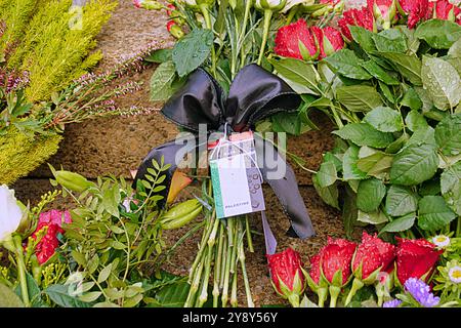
which one closer to camera, the paper gift tag at 236,176 or the spot at 110,32?
paper gift tag at 236,176
Please determine how far apart the paper gift tag at 236,176 and the green leaf at 365,135 are. (in centimetres) Just the number.
15.2
In this photo, does the spot at 373,68 lie less than 200 centimeters from the point the shot was taken from? True or false?
true
How far does the red rose bud at 370,261 lie from the point of view of this shot (centimetres)? Just the number.
97.2
From where this photo was taken, how far away is the green leaf at 365,135 (centimetres)? Just the number.
105.8
